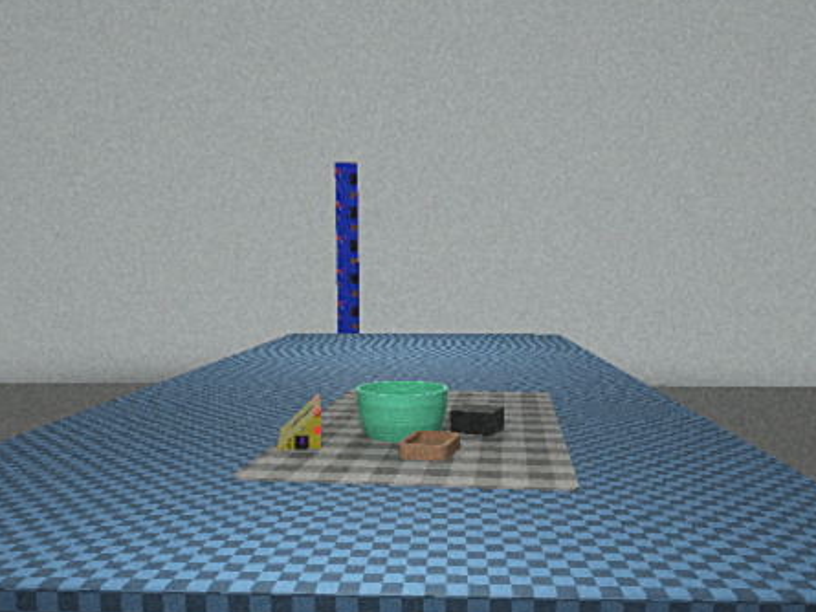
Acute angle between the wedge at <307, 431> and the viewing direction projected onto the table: 8 deg
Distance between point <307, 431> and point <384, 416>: 9 cm
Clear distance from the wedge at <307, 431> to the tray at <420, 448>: 10 cm
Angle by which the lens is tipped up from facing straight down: 87 deg
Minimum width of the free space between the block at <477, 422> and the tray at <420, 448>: 6 cm
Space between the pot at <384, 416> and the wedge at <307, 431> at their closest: 5 cm
